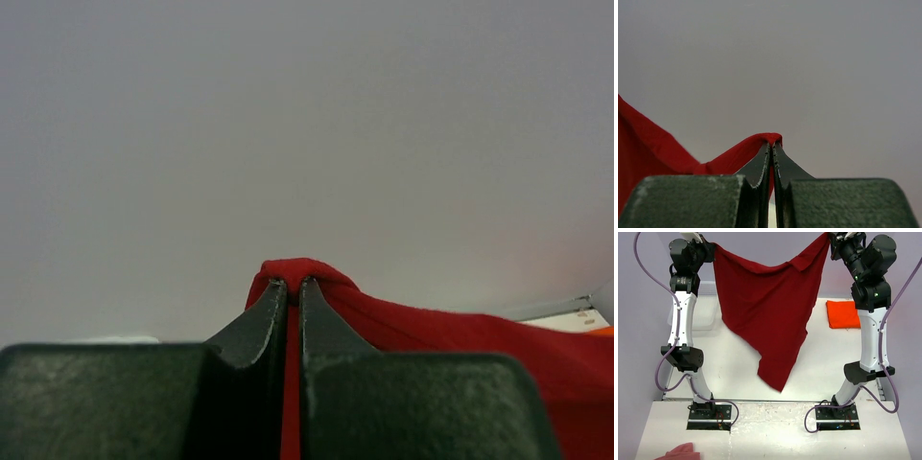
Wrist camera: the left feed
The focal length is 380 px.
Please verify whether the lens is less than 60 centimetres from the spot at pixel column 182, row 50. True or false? true
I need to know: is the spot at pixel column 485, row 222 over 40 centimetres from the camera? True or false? true
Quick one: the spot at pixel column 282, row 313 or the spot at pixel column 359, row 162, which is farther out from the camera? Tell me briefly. Probably the spot at pixel column 359, row 162.
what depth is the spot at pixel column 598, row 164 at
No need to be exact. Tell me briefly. Estimated at 51 centimetres.
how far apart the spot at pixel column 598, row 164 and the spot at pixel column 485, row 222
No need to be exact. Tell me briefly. roughly 17 centimetres
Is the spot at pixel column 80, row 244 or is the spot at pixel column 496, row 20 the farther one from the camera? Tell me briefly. The spot at pixel column 80, row 244, by depth.
